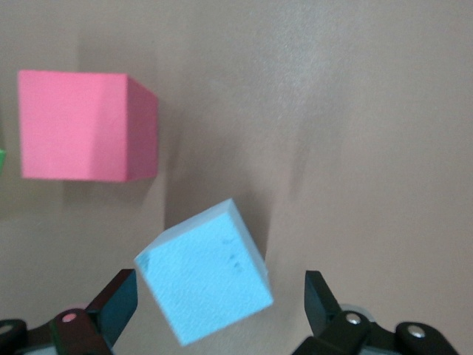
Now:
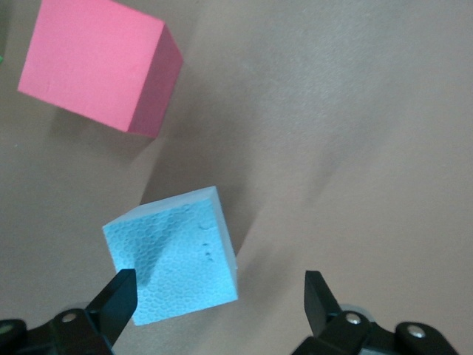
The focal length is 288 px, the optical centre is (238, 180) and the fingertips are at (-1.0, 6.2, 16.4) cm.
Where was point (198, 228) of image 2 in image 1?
[222, 243]
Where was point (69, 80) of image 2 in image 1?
[63, 154]
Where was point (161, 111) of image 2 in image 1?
[153, 150]
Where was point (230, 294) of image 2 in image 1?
[264, 300]
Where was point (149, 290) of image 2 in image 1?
[189, 310]
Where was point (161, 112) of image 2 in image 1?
[153, 150]
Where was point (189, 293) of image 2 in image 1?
[226, 306]
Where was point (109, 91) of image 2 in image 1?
[98, 151]
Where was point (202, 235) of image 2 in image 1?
[227, 249]
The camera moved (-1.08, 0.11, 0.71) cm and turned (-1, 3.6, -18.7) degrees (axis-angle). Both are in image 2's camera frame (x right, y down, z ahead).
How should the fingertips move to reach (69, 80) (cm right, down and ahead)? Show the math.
Same point in image 1: (63, 154)
Lens distortion: small
With the camera's turn undone = (63, 154) rotated by (1, -3.6, 18.7) degrees = (56, 88)
Shift in x = 56 - 69 = -13 px
Pixels from centre = 56 - 238 = -182 px
Depth = (focal length * move right - pixels from centre * move ahead) / shift = (288 * (-1.08) - (-182) * 0.71) / (-13) = (-311.04 - (-129.22)) / (-13) = -181.82 / (-13) = 14.0 cm
Right of the camera = (x - centre x) * depth / focal length = (69 - 238) * 14.0 / 288 = -8.2 cm
Down from the camera = (y - centre y) * depth / focal length = (80 - 180) * 14.0 / 288 = -4.9 cm
Offset = (right, down, depth) - fingertips = (-8.2, -4.9, 14.0) - (-1.0, 6.2, 16.4) = (-7.2, -11.1, -2.4) cm
If I closed now, would that point be between the fingertips? no
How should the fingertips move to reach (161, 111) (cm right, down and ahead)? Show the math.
Same point in image 1: (153, 150)
Lens distortion: small
With the camera's turn undone = (153, 150) rotated by (1, -3.6, 18.7) degrees = (148, 115)
Shift in x = 148 - 161 = -13 px
Pixels from centre = 148 - 238 = -90 px
Depth = (focal length * move right - pixels from centre * move ahead) / shift = (288 * (-1.08) - (-90) * 0.71) / (-13) = (-311.04 - (-63.9)) / (-13) = -247.14 / (-13) = 19.0 cm
Right of the camera = (x - centre x) * depth / focal length = (161 - 238) * 19.0 / 288 = -5.1 cm
Down from the camera = (y - centre y) * depth / focal length = (111 - 180) * 19.0 / 288 = -4.6 cm
Offset = (right, down, depth) - fingertips = (-5.1, -4.6, 19.0) - (-1.0, 6.2, 16.4) = (-4.1, -10.8, 2.6) cm
If I closed now, would that point be between the fingertips? no
